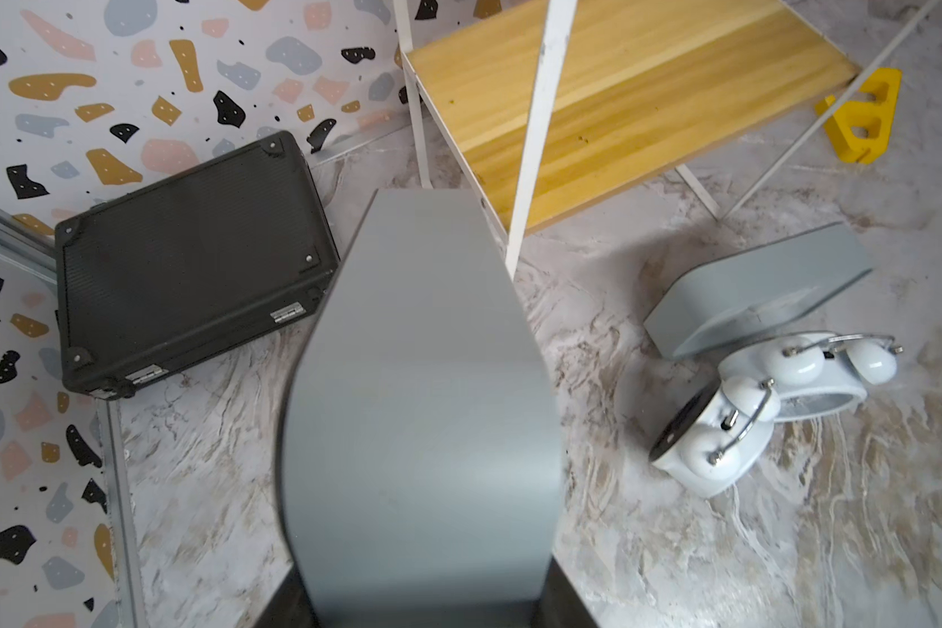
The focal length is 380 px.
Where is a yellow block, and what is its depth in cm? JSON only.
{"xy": [862, 117], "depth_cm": 43.6}
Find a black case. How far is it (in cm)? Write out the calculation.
Pixel: (186, 263)
Edge pixels: (58, 324), (325, 214)
Size in the image = sqrt((325 - 58)**2 + (324 - 214)**2) = 289 px
Physical size ~ 29.6 cm
Depth = focal length * physical size / size in the image = 380 * 29.6 / 289 = 38.9 cm
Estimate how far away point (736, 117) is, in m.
0.278
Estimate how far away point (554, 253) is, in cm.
43.5
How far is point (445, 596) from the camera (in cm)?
5.7
